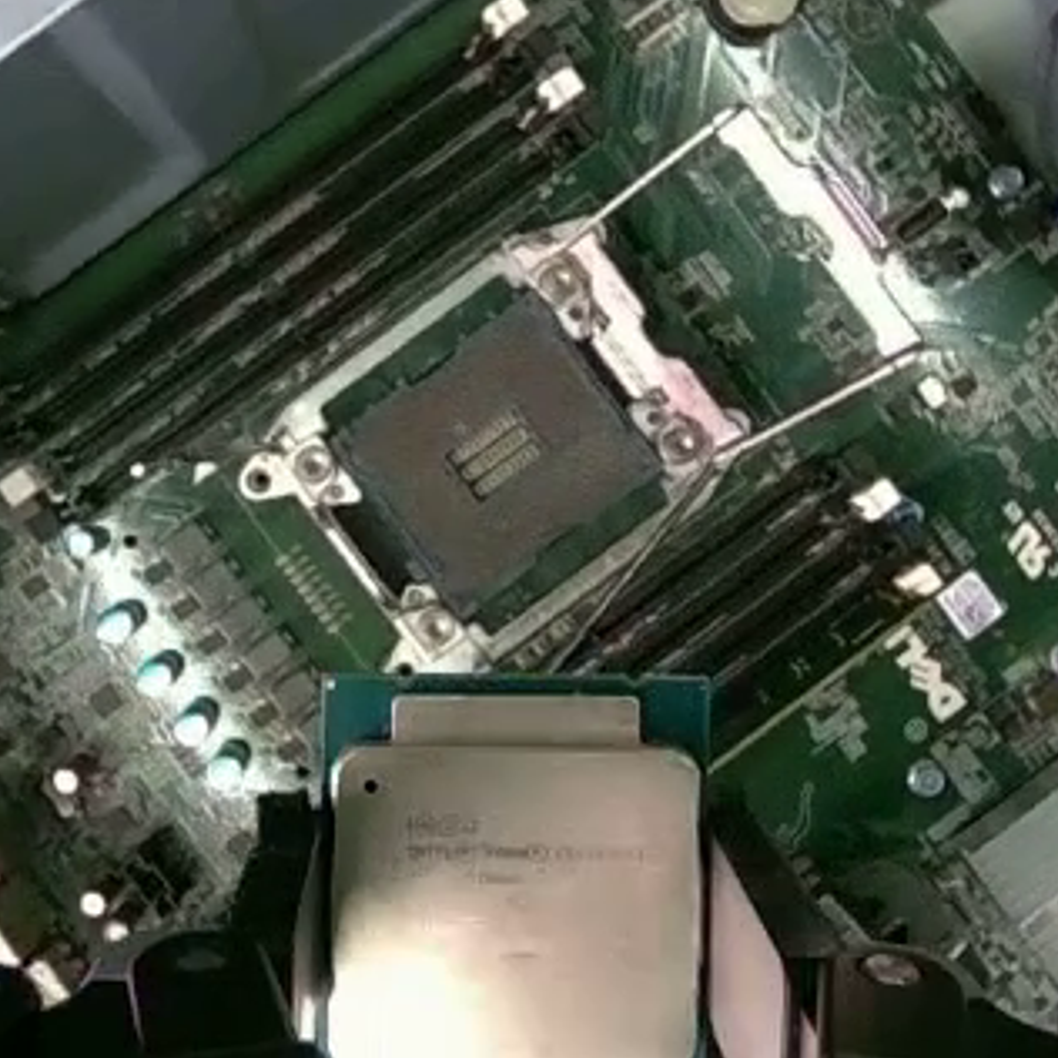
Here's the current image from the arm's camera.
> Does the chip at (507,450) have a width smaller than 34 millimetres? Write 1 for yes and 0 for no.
0
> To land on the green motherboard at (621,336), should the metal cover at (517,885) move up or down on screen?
up
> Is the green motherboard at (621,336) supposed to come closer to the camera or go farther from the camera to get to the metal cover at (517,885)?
closer
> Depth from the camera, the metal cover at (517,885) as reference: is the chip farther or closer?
farther
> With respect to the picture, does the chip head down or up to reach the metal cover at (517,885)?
down
